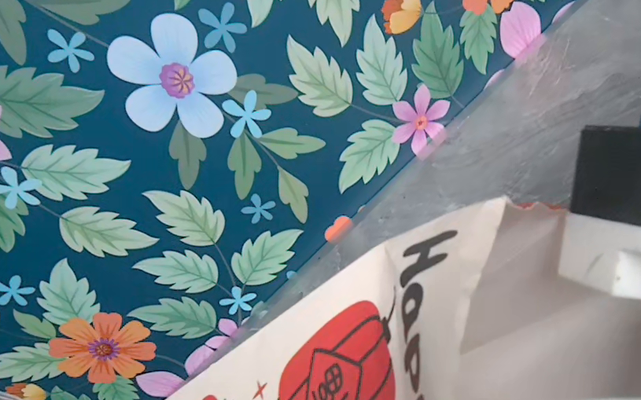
(1) Does the camera see pixel (5, 1) at a greater distance than pixel (141, 176)? Reply YES or NO.
Solution: NO
(2) What depth does the camera see pixel (424, 111) at?
Solution: About 52.2 centimetres
(3) How far away does pixel (81, 286) sit from the point where this was shot?
Solution: About 53.8 centimetres
(4) Estimate, in the real 3D scene, the distance from pixel (81, 286) to pixel (275, 216).
Solution: About 17.8 centimetres
(5) Tell me how far it is between pixel (424, 111) and pixel (9, 135).
Solution: About 32.6 centimetres
